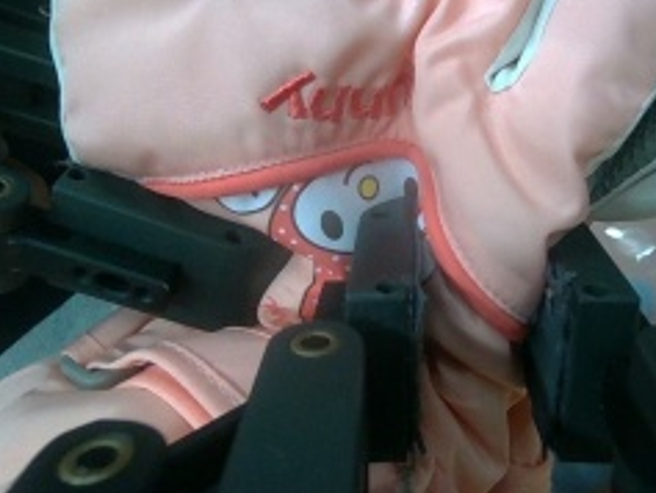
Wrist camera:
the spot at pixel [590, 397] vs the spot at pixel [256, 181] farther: The spot at pixel [256, 181]
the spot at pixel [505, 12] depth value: 7.7 cm
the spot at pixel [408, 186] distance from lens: 9.4 cm
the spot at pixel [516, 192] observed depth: 8.0 cm
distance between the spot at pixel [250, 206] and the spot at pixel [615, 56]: 5.8 cm
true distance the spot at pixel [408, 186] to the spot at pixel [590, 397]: 4.1 cm
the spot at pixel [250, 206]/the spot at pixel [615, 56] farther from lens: The spot at pixel [250, 206]
